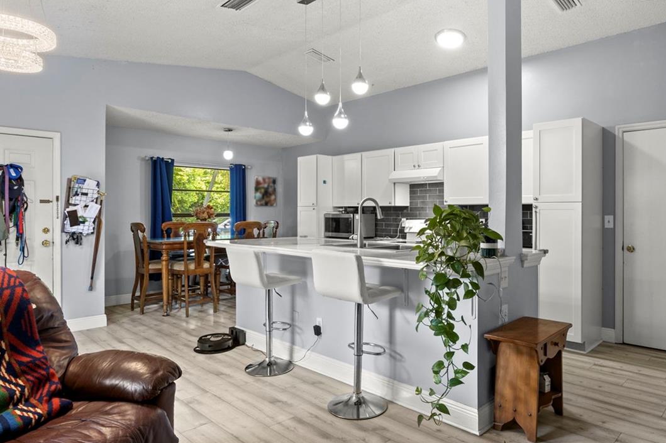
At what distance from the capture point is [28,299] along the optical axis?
215 centimetres

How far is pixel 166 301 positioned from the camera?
19.1 feet

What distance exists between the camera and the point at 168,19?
4416mm

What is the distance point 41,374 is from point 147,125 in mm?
4936

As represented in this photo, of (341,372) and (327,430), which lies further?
(341,372)

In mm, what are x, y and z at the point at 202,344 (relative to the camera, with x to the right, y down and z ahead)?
(-1147, 1097, 4315)

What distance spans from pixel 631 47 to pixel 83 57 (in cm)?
549

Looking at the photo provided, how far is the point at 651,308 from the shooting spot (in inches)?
159

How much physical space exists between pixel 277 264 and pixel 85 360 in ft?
7.23

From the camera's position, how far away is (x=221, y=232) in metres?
7.79

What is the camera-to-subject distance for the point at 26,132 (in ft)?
16.2

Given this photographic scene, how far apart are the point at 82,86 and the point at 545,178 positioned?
15.9ft

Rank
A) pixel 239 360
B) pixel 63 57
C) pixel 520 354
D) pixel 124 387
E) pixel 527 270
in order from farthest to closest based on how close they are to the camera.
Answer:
1. pixel 63 57
2. pixel 239 360
3. pixel 527 270
4. pixel 520 354
5. pixel 124 387

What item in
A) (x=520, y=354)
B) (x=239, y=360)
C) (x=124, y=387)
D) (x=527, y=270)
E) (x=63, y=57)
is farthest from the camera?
(x=63, y=57)

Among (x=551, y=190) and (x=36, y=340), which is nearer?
(x=36, y=340)

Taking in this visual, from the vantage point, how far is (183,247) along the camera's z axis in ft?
18.7

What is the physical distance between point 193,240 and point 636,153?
4.86 m

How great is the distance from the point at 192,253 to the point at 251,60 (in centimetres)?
265

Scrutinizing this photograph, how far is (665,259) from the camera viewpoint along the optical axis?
155 inches

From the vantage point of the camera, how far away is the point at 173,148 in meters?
7.12

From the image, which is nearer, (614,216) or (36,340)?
(36,340)

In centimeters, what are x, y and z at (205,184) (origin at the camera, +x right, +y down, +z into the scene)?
(-197, -59, 759)

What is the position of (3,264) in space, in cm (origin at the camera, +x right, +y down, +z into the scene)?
(-322, 42, 491)
